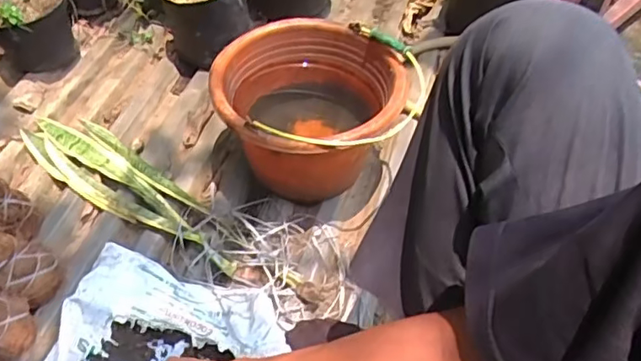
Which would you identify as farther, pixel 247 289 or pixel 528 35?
pixel 247 289

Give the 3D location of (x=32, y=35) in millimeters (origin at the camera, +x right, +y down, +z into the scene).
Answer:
(-550, -275, 1035)

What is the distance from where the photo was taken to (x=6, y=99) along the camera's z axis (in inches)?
41.13

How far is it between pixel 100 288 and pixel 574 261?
23.50 inches

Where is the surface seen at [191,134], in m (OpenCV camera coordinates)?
(-0.232, -0.082, 0.996)

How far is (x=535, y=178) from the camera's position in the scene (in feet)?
1.270

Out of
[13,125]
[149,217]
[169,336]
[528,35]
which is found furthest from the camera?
[13,125]

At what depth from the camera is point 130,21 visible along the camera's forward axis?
1184mm

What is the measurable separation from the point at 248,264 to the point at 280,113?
28.7 cm

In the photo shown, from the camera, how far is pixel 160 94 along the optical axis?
1.045m

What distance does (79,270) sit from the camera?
81.0cm

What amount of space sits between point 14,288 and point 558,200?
66.8cm

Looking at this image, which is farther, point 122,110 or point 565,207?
point 122,110

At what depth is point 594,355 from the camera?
1.051 feet

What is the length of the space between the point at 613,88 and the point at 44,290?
0.710 meters

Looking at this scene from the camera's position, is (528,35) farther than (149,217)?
No

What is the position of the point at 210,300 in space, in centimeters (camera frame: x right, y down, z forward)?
(-14.8, 16.0, 74.2)

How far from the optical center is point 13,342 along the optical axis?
702 millimetres

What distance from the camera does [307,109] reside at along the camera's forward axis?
3.166 ft

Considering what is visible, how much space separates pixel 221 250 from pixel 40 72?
0.582 m

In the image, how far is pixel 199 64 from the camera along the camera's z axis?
107.5cm

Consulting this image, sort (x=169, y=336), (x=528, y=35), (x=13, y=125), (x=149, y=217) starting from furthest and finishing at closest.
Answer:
(x=13, y=125) > (x=149, y=217) > (x=169, y=336) > (x=528, y=35)

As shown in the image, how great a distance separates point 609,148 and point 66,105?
963 mm
